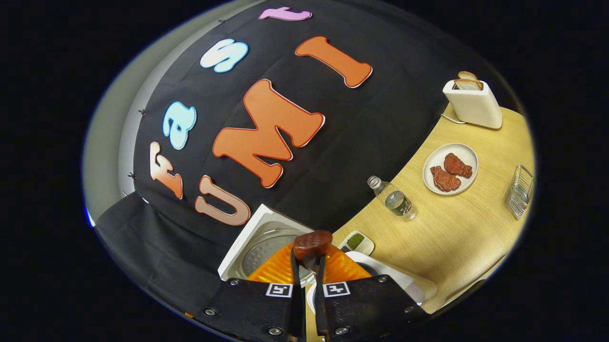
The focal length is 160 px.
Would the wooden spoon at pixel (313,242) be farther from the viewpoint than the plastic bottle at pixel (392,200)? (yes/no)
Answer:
no
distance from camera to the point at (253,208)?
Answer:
about 64.4 centimetres
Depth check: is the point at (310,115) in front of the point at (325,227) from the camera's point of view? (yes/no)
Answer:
yes
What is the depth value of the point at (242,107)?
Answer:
about 45.1 centimetres
